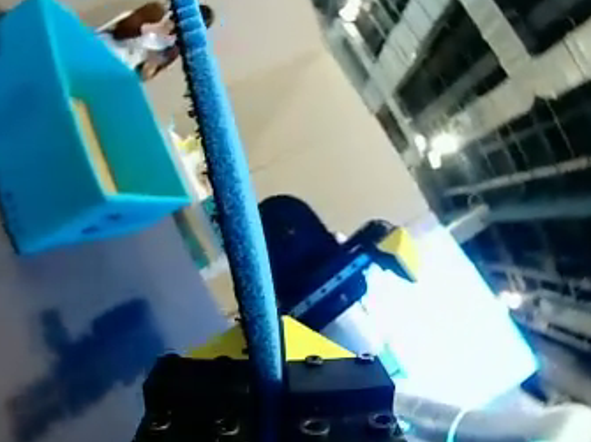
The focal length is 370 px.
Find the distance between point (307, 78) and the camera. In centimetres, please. 261.1 centimetres
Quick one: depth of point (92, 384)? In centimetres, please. 36.2 centimetres
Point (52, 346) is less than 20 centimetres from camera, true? no
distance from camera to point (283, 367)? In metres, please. 0.075 metres
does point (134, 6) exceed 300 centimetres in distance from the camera no
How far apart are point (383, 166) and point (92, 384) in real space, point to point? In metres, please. 2.291 metres
